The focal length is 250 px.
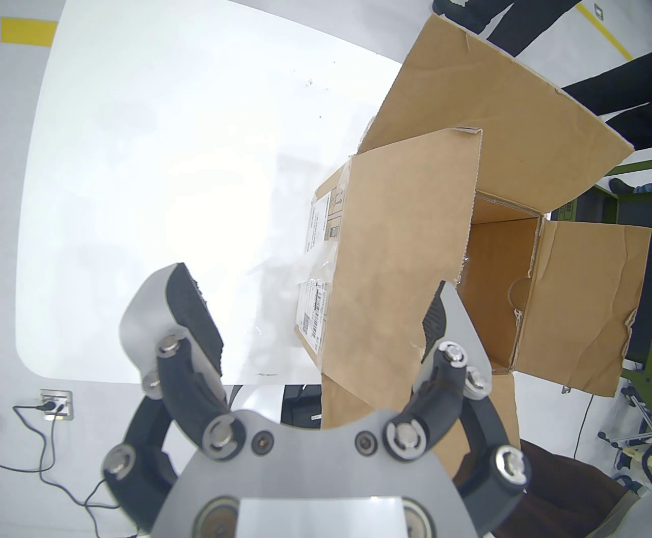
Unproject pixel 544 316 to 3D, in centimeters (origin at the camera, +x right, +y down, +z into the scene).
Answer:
(32.4, 6.3, 32.8)

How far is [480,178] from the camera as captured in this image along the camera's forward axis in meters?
0.275

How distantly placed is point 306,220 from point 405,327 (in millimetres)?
264

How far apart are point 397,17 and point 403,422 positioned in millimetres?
1744

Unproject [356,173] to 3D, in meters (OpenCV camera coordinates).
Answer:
(0.040, -0.099, 0.244)

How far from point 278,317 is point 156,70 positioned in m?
0.409

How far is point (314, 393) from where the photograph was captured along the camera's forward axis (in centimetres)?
83.5

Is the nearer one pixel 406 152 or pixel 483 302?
pixel 406 152

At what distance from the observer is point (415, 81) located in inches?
7.28

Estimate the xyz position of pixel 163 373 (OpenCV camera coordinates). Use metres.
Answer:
(-0.047, 0.031, 0.073)

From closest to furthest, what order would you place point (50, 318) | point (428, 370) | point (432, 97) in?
point (428, 370) → point (432, 97) → point (50, 318)

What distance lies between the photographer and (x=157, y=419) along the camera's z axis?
0.247 feet

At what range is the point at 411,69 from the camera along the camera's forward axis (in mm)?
177

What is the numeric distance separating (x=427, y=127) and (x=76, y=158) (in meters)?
0.443

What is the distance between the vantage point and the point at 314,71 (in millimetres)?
385

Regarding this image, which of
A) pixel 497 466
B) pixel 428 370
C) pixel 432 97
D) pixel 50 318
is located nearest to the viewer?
pixel 497 466

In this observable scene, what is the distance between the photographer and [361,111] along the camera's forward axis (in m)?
0.413

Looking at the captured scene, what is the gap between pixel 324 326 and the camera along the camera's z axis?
261mm

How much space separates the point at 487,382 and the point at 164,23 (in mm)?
545

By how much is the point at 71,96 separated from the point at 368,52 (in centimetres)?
46.3

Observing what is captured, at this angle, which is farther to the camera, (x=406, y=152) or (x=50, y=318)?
(x=50, y=318)

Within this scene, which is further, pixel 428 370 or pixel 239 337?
pixel 239 337

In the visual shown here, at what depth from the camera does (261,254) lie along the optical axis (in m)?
0.390
